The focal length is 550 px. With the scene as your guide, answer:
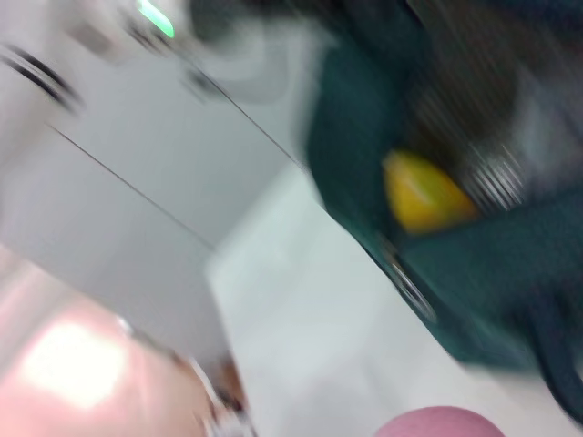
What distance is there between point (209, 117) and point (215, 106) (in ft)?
0.105

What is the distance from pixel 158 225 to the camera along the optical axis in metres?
1.480

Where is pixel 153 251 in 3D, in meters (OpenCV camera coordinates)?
(-0.395, 0.086, 1.513)

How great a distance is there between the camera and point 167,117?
1362mm

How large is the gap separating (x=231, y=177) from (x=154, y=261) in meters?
0.319

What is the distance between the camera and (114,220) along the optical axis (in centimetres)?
143.8

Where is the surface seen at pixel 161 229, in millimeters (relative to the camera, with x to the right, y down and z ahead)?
(-367, 26, 1490)

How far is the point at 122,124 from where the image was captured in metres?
1.331

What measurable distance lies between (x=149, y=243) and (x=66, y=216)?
8.68 inches

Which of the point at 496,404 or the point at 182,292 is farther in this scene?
the point at 182,292

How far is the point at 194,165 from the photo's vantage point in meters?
1.439

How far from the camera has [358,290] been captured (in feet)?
1.666

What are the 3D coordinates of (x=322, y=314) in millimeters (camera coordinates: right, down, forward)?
(24, 90, 525)

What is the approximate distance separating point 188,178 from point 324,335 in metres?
1.012

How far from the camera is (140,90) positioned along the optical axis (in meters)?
1.312

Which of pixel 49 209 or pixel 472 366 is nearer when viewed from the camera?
pixel 472 366

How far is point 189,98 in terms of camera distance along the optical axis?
1361mm

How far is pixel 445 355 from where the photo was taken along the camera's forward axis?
0.412 meters

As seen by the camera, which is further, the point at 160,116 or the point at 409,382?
the point at 160,116

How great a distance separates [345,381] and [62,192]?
43.79 inches

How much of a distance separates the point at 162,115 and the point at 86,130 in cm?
17.8
